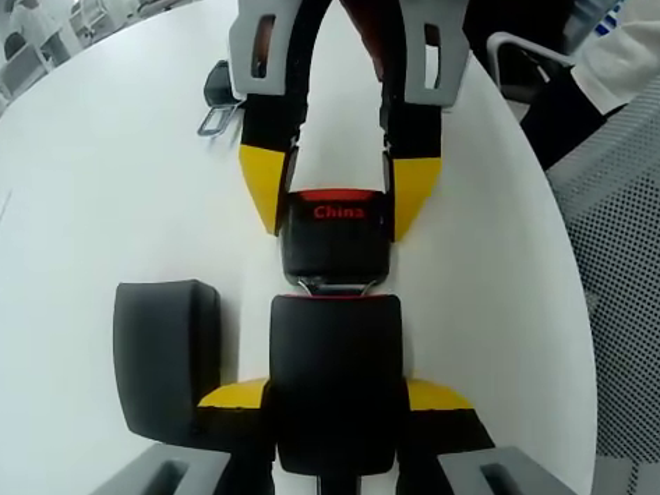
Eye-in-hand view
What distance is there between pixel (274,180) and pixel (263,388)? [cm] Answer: 8.5
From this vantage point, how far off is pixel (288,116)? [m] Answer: 0.114
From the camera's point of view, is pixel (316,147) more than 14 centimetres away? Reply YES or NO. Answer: YES
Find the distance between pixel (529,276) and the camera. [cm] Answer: 14.3
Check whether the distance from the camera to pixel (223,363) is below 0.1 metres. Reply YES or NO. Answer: NO
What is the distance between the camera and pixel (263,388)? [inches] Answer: 3.7
